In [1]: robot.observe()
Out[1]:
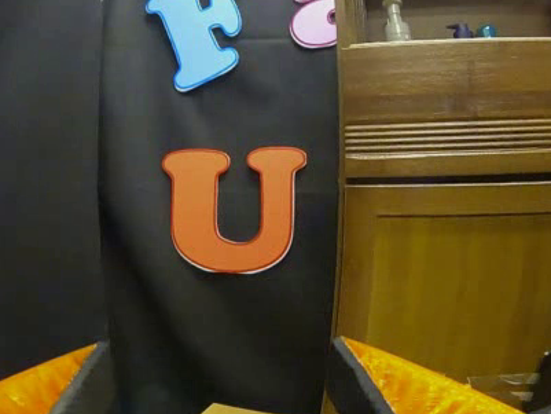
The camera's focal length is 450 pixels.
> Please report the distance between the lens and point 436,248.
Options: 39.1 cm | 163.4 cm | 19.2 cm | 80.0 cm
39.1 cm
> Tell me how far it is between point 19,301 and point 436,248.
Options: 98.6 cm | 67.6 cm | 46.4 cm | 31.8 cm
67.6 cm
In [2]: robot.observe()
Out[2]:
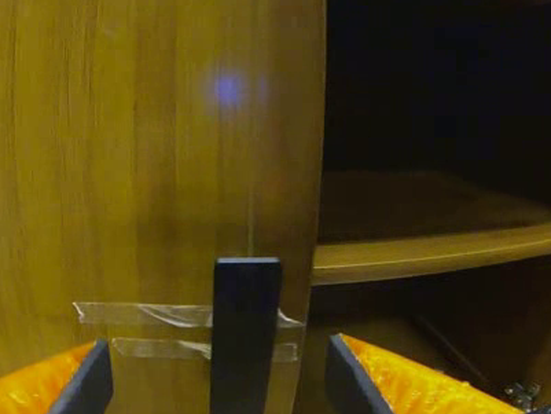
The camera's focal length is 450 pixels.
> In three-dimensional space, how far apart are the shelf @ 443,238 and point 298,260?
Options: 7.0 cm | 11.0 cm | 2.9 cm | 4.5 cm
11.0 cm
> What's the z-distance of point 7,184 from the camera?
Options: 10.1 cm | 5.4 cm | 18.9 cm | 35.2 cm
18.9 cm
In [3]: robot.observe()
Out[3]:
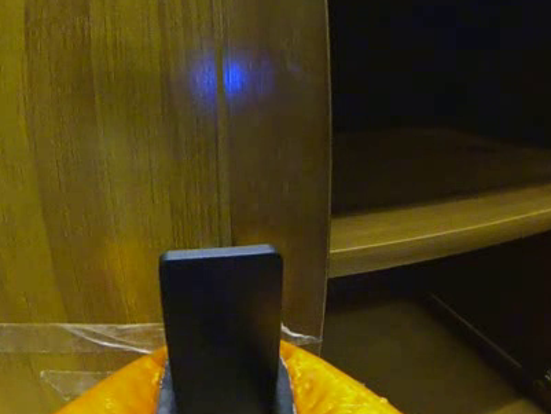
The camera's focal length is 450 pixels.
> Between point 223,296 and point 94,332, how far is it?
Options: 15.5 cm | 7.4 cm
7.4 cm
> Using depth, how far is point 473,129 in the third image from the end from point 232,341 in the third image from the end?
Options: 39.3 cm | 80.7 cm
80.7 cm
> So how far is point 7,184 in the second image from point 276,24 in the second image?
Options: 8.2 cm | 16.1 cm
16.1 cm
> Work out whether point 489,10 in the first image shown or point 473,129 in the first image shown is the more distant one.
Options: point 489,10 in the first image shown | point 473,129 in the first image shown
point 489,10 in the first image shown
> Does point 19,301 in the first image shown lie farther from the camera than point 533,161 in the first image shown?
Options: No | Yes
Yes
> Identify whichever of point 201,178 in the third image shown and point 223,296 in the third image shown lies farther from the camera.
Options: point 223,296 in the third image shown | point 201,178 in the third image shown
point 201,178 in the third image shown
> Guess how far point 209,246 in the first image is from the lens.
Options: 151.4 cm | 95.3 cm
95.3 cm
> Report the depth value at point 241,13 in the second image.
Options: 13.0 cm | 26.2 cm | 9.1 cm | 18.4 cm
18.4 cm
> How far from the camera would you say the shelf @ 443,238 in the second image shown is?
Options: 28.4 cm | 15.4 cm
28.4 cm
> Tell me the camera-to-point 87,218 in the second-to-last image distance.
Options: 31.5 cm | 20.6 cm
20.6 cm
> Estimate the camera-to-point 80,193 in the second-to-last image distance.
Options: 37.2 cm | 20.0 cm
20.0 cm
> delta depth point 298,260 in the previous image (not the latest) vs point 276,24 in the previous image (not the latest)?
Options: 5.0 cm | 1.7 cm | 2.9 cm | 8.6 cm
5.0 cm
